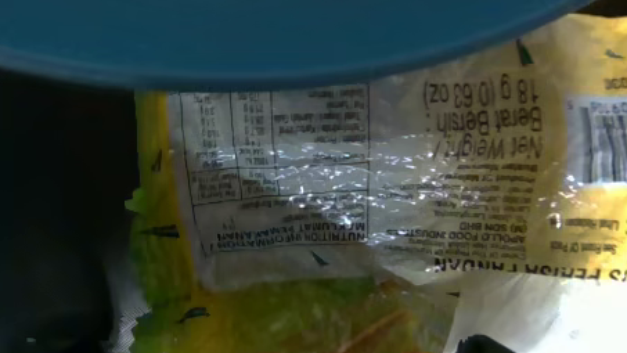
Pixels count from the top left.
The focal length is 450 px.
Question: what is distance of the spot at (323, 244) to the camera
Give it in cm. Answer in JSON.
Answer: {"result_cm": 8.5}

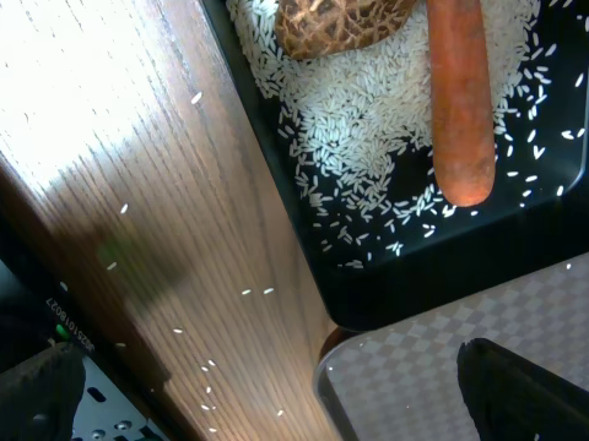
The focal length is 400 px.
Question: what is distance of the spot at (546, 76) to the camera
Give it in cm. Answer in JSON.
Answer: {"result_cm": 21.3}

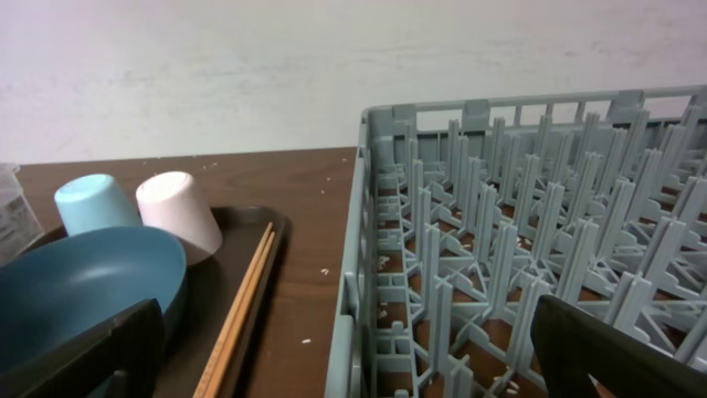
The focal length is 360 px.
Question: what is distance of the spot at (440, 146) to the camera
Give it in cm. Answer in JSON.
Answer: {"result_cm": 49.3}

